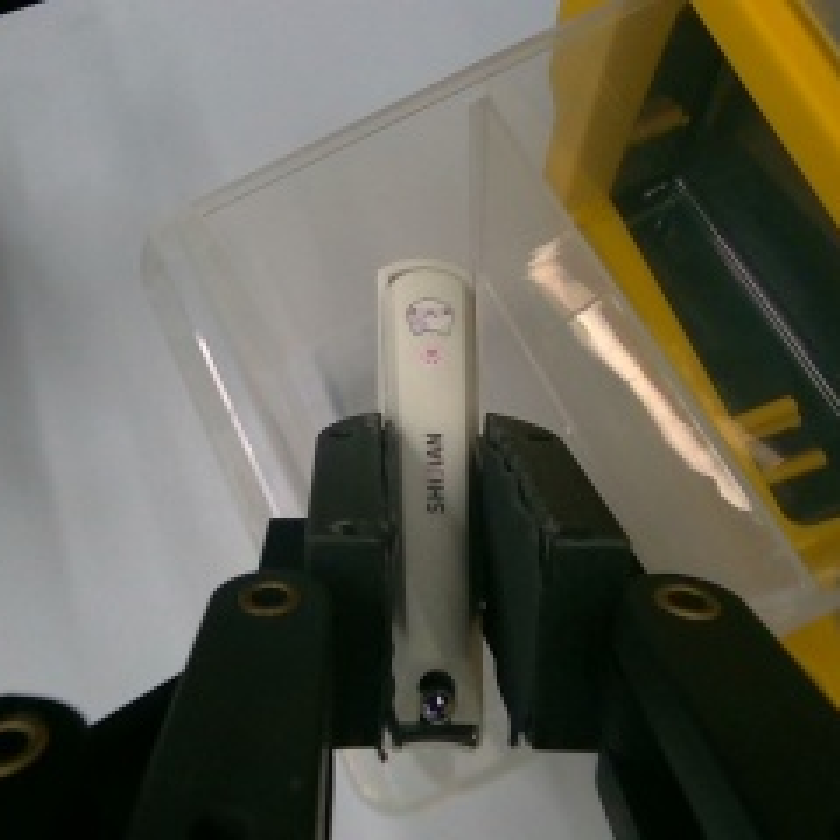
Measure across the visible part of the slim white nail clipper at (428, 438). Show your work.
Real span ≈ 5.5 cm
Edges: (425, 263), (435, 739)
Apparent span = √((435 - 425)² + (739 - 263)²) = 476 px
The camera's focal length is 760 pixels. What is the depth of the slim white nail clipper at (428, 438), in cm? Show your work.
Depth = focal length × real span / apparent span = 760 × 5.5 / 476 = 8.8 cm
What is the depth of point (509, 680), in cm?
8.0
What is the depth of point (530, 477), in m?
0.083
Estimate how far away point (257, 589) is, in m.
0.070
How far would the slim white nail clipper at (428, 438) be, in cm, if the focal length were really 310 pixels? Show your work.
Depth = focal length × real span / apparent span = 310 × 5.5 / 476 = 3.6 cm
